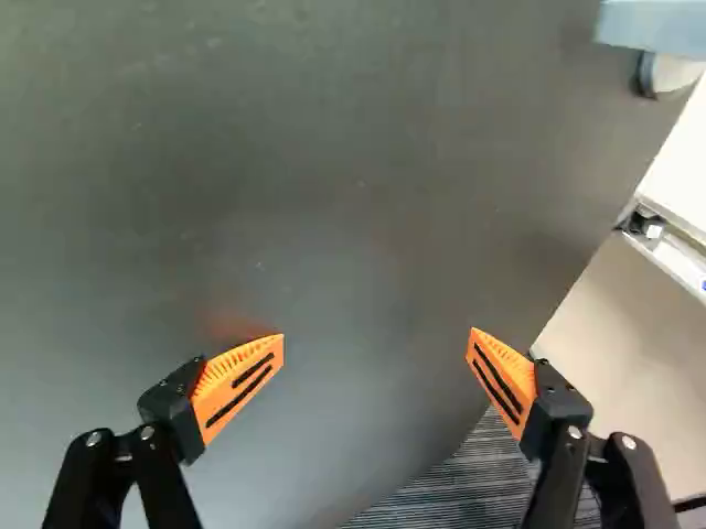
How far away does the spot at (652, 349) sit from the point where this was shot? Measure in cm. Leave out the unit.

67.1

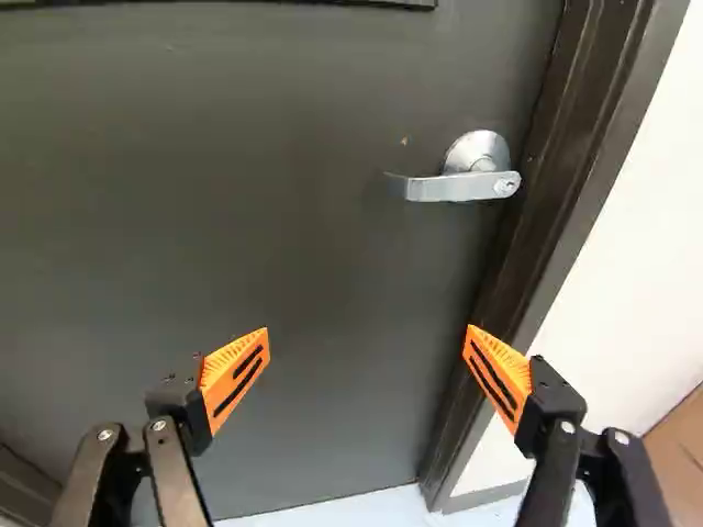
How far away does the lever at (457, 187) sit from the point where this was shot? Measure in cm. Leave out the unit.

26.5

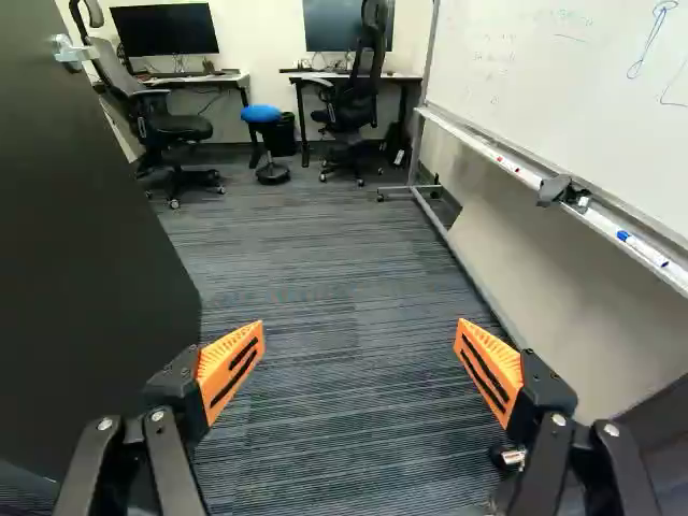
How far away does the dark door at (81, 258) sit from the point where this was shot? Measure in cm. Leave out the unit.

53.6

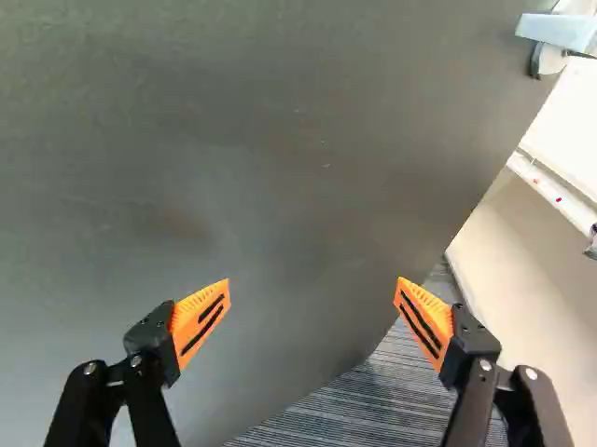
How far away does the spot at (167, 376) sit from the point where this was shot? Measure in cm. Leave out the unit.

11.3

